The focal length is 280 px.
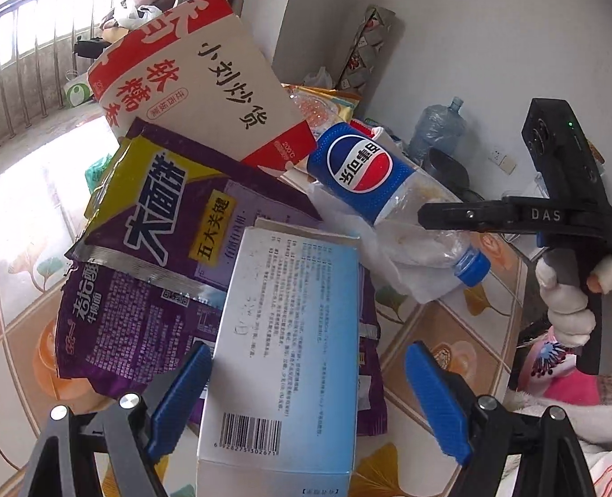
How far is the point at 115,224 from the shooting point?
0.14 meters

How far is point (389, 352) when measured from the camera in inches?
7.00

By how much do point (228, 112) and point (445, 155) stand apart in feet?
4.14

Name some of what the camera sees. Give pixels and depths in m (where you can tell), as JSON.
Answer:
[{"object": "red-white paper box", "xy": [197, 80], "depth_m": 0.166}, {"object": "pale blue-white carton", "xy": [287, 354], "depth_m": 0.126}, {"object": "bottle", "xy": [377, 183], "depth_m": 0.204}, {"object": "water jug", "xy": [437, 125]}, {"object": "tiled table", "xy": [0, 286]}]

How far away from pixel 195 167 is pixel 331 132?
11.9 cm

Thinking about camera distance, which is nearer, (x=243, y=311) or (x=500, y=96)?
(x=243, y=311)

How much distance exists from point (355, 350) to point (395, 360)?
60 mm

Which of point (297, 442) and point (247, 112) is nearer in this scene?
point (297, 442)

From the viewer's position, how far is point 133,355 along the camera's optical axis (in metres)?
0.12

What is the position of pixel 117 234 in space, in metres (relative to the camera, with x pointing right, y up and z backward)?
(-0.115, 0.011, -0.140)

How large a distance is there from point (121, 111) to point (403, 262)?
249 mm

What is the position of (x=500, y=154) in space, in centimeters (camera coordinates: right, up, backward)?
(109.7, 56.2, -121.4)

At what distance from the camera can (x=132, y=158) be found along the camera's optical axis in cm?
15.2

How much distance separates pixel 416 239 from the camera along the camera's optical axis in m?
0.21

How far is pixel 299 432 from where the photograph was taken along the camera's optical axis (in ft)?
0.34

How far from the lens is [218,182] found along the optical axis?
0.19 m

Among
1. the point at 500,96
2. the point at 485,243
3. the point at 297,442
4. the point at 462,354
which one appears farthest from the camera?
the point at 500,96

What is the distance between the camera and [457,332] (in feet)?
0.66
